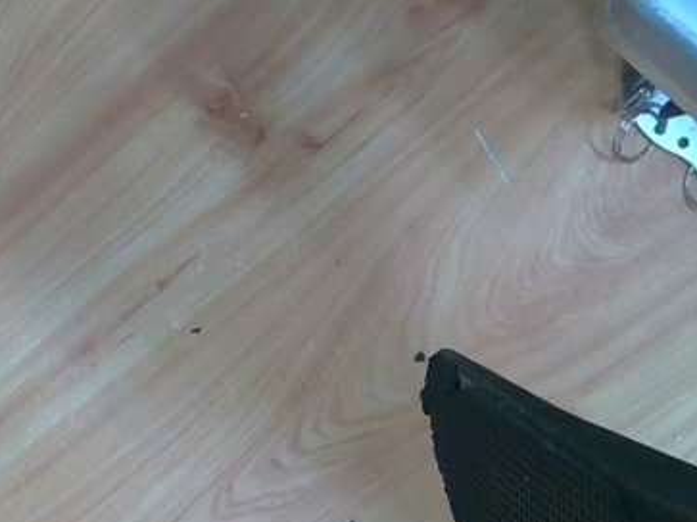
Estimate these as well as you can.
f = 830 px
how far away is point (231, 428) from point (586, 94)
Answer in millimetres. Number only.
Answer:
180
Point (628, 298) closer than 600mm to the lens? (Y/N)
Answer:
Y
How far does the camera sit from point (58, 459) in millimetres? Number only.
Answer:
308
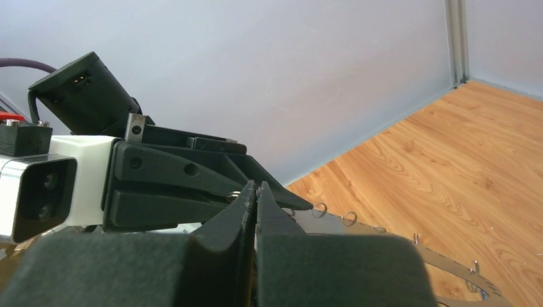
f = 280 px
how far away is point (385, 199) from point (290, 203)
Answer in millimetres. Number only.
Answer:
489
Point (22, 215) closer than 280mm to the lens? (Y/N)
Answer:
Y
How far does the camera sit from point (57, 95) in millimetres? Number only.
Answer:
206
